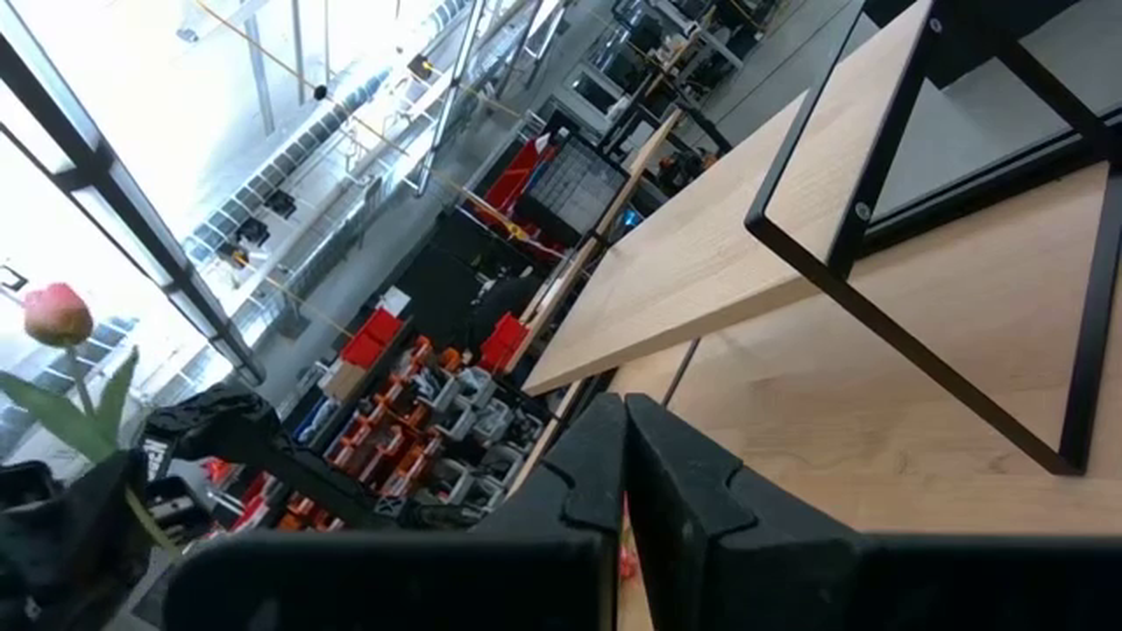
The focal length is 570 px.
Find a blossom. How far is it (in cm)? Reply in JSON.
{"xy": [56, 314], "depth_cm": 37.6}
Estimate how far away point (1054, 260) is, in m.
0.318
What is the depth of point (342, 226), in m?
3.645
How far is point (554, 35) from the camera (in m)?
3.893
